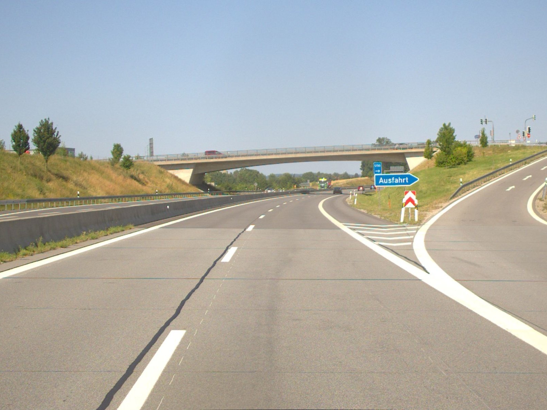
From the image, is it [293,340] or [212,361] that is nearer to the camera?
[212,361]

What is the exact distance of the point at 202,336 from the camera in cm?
1188

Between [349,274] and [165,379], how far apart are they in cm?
1110

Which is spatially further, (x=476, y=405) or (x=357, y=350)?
(x=357, y=350)

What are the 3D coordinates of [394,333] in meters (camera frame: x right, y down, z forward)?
(1.26, 1.33, 12.14)

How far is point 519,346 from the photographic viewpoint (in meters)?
11.3

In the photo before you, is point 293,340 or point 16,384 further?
point 293,340

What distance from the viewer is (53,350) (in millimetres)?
10792

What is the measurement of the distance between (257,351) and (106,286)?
24.2 ft

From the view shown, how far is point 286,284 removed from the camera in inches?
720

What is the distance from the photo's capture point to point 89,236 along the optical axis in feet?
106

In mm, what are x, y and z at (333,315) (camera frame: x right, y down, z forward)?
(711, 1304, 13875)

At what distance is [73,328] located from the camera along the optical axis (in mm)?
12548

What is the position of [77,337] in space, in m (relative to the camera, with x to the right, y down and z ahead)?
(-1.99, 1.33, 11.90)

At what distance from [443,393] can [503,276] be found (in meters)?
11.9

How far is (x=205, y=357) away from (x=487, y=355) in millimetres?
2568

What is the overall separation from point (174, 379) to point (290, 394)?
1.09 m

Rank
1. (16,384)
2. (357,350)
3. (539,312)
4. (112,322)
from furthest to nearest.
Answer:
(539,312) → (112,322) → (357,350) → (16,384)

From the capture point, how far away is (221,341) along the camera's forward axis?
1156 cm

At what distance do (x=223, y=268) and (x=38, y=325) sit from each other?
9.02m

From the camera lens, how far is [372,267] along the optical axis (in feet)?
73.3

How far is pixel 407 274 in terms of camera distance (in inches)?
796

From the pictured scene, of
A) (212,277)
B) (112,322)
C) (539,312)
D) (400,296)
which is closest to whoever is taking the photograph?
(112,322)
